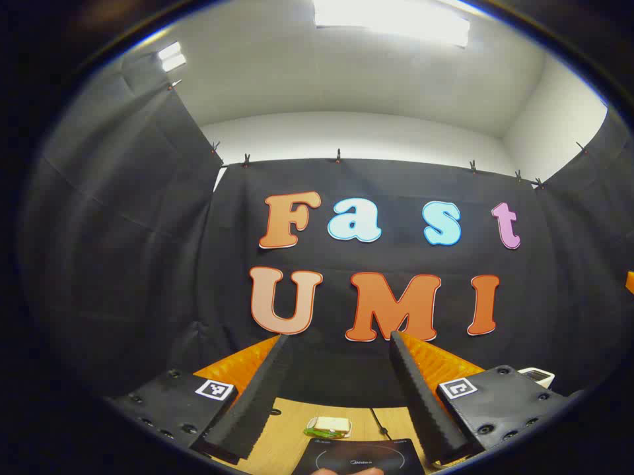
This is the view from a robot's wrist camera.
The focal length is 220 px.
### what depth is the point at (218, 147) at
Roughly 1179mm.

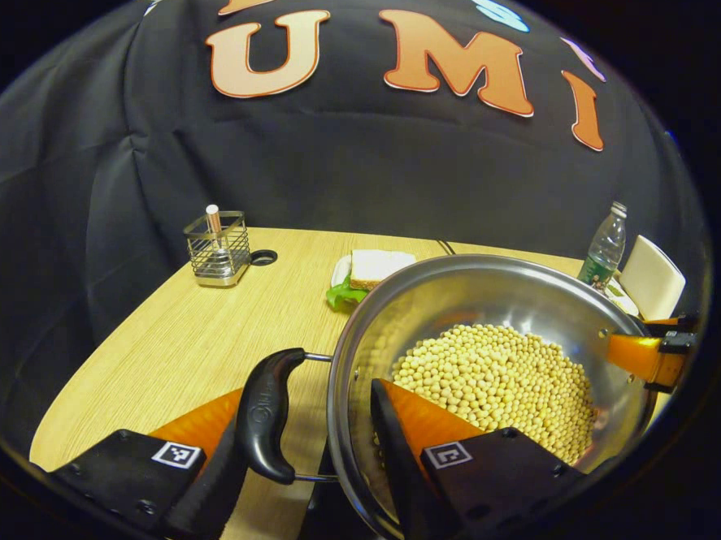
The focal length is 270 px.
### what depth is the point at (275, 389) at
Roughly 104mm.

